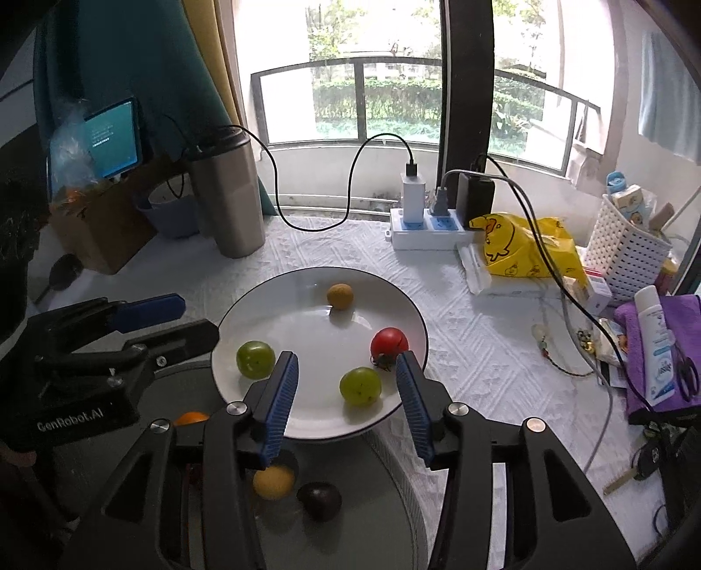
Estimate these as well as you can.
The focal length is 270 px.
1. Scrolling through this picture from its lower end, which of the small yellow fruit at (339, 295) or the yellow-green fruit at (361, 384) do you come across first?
the yellow-green fruit
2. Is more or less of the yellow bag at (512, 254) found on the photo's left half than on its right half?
less
